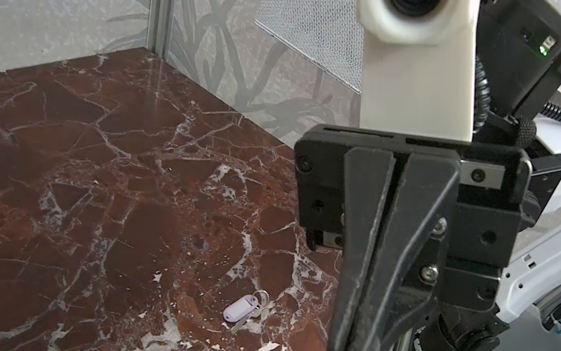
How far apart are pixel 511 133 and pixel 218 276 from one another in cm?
39.1

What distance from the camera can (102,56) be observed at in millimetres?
772

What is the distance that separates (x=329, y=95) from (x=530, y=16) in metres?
0.594

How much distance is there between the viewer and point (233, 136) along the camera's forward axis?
0.731 m

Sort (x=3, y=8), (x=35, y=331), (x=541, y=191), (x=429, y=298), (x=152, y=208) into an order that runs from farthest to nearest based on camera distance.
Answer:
(x=3, y=8)
(x=152, y=208)
(x=35, y=331)
(x=541, y=191)
(x=429, y=298)

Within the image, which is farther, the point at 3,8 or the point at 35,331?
the point at 3,8

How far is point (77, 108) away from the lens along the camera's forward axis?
63.9 cm

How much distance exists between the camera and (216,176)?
629 millimetres

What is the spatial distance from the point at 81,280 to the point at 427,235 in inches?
16.67

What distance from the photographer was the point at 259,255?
52.8cm

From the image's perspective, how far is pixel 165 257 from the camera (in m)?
0.480

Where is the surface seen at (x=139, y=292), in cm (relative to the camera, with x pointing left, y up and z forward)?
(15.9, -13.0, 43.3)

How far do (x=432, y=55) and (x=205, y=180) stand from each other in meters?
0.516

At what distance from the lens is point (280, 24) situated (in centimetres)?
63.6

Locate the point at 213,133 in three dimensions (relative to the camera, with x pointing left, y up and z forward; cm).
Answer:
(11.8, 6.9, 71.7)

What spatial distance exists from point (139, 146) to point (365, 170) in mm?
553

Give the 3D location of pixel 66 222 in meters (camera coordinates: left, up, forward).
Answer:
(0.251, -0.058, 0.477)

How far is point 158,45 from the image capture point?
0.882m

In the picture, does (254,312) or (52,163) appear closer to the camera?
(254,312)

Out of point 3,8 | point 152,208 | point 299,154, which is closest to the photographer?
point 299,154

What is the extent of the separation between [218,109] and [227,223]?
0.990ft

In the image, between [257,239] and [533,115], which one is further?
[257,239]

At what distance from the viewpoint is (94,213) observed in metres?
0.499
